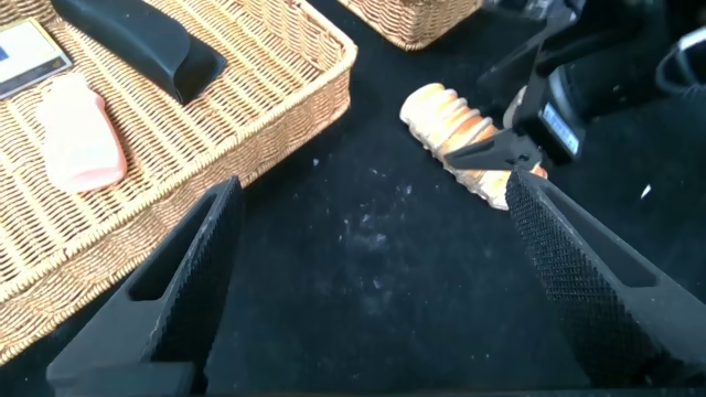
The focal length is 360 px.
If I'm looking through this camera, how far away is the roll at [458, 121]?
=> 32.5 centimetres
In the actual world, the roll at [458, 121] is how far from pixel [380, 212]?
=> 11.0 centimetres
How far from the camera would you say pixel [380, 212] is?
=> 31.9 centimetres
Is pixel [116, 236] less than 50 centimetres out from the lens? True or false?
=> True
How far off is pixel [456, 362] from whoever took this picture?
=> 26.8 centimetres
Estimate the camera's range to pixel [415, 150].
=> 35.0 centimetres
